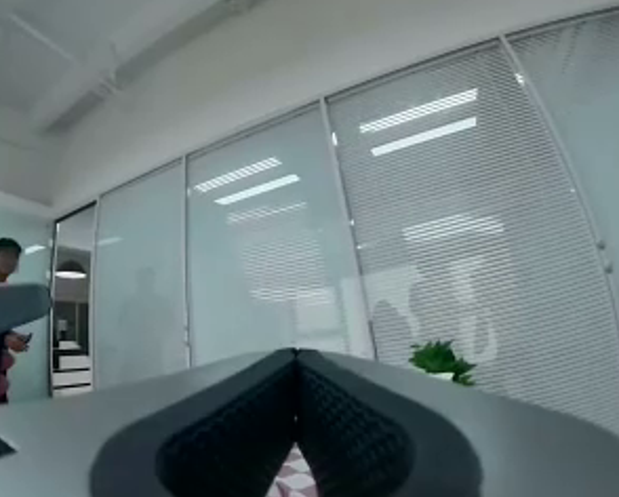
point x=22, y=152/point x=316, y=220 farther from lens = Point x=22, y=152.
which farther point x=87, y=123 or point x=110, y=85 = Point x=87, y=123.
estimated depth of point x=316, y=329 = 1.60 m.
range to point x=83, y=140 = 3.02 m.
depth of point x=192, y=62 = 2.40 m.
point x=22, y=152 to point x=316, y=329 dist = 3.96 m.
